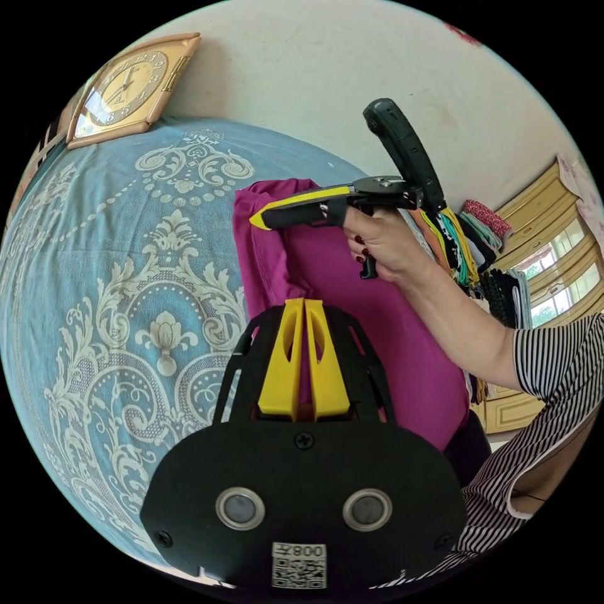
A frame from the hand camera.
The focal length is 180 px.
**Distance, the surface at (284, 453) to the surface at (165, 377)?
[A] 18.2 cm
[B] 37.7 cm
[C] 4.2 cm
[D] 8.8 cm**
[A]

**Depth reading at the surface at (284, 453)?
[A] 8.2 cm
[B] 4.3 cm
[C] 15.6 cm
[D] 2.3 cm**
[B]

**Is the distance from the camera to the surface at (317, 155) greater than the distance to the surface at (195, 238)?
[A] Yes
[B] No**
[A]

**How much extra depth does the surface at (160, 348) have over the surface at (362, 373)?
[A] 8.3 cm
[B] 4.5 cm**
[A]

